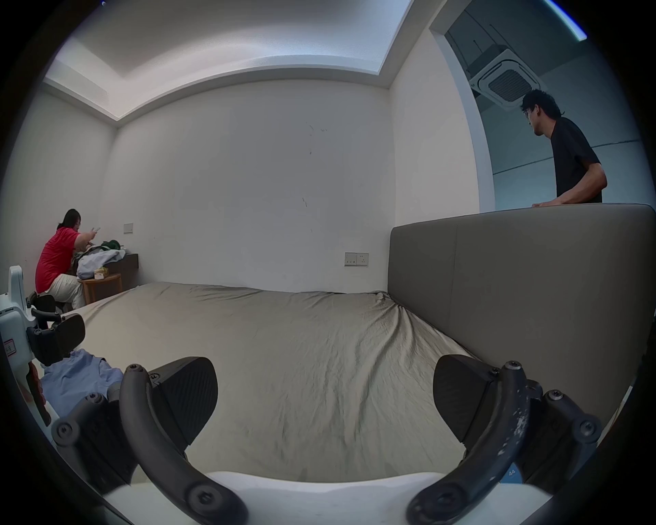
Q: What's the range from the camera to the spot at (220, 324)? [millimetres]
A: About 739 mm.
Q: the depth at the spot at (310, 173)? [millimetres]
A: About 1319 mm.
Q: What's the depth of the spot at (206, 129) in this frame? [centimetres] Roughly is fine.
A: About 119 cm.
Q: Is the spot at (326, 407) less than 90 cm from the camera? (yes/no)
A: Yes.
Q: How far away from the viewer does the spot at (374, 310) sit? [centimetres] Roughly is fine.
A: About 105 cm.
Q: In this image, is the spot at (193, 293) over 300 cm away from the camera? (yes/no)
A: No.
